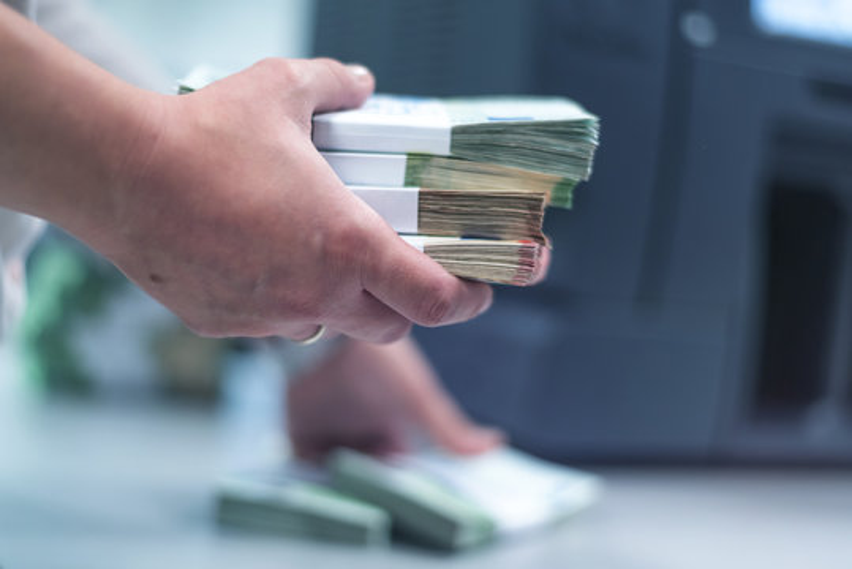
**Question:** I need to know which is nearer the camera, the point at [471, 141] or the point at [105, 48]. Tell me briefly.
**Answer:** I'd say the point at [471, 141].

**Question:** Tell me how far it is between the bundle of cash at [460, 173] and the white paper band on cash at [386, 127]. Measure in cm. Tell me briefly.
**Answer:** roughly 3.1 centimetres

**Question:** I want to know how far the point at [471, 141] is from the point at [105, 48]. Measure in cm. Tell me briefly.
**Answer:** 26.0 centimetres or so.

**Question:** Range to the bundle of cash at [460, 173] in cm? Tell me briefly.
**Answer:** 41.5 centimetres.

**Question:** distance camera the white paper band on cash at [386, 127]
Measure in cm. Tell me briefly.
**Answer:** Estimated at 41.3 centimetres.

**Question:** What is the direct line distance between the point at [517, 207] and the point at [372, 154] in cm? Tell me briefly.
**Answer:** It's about 5.6 centimetres.

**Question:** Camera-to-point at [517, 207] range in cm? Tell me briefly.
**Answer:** Roughly 40.5 centimetres.

